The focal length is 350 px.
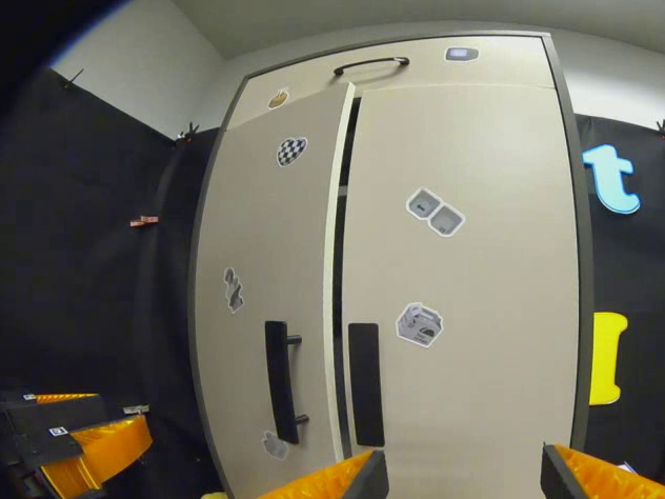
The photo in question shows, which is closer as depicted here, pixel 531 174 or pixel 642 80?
pixel 531 174

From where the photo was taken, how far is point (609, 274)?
2.404 feet

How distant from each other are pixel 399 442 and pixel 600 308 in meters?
0.825

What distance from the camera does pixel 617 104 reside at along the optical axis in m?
0.880

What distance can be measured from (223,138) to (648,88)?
167.7 centimetres

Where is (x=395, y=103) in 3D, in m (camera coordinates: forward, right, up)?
(0.376, 0.059, 0.203)

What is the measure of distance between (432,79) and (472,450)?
519mm

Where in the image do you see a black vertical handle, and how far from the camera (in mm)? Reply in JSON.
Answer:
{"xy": [365, 383], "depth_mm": 279}

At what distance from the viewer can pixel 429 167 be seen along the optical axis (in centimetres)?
33.6

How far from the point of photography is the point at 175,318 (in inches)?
34.59

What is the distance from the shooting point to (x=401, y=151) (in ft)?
1.153

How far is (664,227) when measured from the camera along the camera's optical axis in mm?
679

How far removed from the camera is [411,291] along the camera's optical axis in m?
0.308

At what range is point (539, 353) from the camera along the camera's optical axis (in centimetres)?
25.7

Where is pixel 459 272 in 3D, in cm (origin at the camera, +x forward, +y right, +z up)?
(29.9, 11.8, -2.3)

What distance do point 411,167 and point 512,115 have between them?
0.477 ft

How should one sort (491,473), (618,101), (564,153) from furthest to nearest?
1. (618,101)
2. (564,153)
3. (491,473)

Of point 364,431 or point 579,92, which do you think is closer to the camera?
point 364,431
